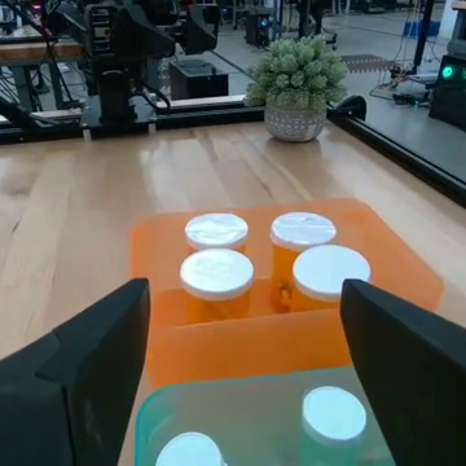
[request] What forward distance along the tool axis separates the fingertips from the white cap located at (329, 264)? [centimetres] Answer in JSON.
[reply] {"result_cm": 14.2}
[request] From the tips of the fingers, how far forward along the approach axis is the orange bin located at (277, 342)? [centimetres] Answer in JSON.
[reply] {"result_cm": 9.7}
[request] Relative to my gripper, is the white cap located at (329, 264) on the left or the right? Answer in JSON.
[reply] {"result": "right"}
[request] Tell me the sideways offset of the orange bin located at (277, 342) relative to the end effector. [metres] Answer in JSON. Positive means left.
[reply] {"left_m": -0.029}
